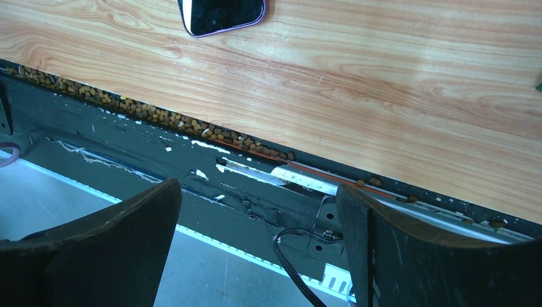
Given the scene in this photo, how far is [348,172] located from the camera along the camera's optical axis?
24.0 cm

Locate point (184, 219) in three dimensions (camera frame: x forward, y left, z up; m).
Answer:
(0.321, 0.099, -0.080)

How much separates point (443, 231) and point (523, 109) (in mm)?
155

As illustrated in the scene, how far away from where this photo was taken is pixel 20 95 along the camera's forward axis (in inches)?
13.38

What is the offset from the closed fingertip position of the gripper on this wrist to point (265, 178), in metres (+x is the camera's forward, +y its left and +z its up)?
(0.114, -0.003, -0.008)

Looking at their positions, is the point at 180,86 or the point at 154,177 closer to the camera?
the point at 180,86

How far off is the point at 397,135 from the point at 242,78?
13.1 centimetres

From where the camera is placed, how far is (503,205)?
0.199 meters

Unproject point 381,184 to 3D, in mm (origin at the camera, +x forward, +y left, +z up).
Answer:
(237, -98, -28)

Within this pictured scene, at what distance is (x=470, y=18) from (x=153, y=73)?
250 millimetres

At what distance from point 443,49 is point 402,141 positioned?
0.066 metres

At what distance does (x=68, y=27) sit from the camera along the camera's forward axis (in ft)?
0.891

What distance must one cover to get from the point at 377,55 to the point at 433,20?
0.037 metres

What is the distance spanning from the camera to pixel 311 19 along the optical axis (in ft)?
0.638

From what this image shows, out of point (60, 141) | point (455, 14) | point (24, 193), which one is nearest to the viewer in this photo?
point (455, 14)

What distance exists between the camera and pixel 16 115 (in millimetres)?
356

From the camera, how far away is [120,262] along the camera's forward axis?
89 mm

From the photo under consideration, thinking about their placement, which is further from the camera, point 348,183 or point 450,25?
point 348,183

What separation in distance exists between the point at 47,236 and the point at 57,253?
13 mm

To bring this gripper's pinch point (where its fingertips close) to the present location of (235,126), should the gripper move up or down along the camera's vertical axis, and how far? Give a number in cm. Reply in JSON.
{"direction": "up", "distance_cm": 4.1}

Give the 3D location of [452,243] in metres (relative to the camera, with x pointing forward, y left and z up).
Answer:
(0.063, -0.043, -0.021)

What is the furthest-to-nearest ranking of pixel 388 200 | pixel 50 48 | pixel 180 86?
pixel 50 48
pixel 180 86
pixel 388 200

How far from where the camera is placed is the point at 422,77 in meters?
0.185

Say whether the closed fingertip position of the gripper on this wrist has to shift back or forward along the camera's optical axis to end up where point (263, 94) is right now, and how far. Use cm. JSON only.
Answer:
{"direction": "forward", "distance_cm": 8.0}

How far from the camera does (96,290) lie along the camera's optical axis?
3.07 inches

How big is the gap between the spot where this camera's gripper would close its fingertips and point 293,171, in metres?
0.107
